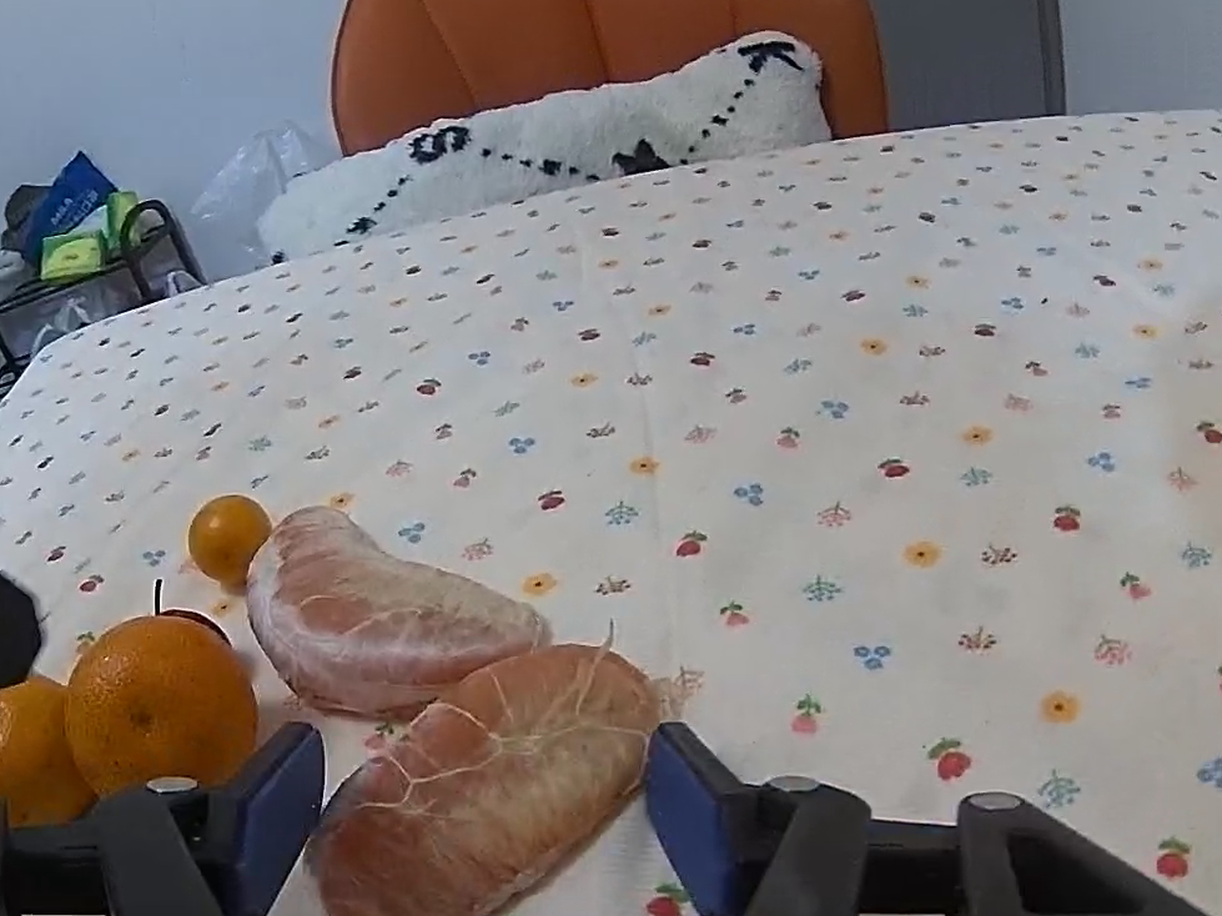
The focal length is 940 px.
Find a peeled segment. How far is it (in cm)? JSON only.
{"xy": [506, 776], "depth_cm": 15.8}
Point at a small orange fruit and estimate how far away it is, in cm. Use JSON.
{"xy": [159, 698], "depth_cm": 17.2}
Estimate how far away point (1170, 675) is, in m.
0.142
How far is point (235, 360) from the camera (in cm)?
38.0
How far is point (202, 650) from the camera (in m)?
0.182
